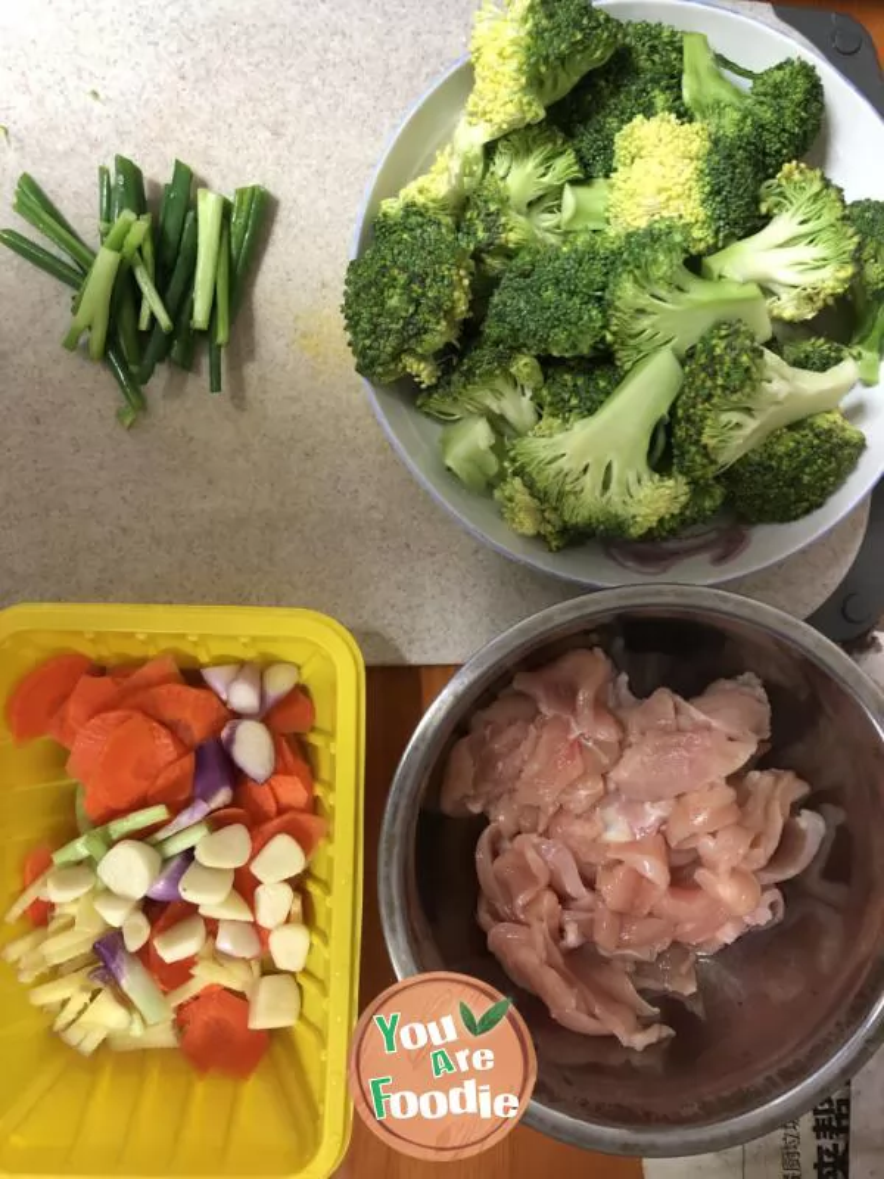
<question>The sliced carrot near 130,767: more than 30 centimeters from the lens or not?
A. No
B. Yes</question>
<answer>B</answer>
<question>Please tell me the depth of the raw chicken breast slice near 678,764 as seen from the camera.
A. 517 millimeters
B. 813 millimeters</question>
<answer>A</answer>
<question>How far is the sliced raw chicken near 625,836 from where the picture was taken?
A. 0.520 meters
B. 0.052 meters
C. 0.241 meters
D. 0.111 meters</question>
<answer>A</answer>
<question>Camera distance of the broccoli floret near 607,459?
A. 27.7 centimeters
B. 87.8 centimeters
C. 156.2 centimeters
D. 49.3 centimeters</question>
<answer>D</answer>
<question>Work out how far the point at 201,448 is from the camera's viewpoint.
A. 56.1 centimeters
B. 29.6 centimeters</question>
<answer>A</answer>
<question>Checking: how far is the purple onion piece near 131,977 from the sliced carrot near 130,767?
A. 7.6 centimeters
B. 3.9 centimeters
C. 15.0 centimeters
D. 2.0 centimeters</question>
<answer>A</answer>
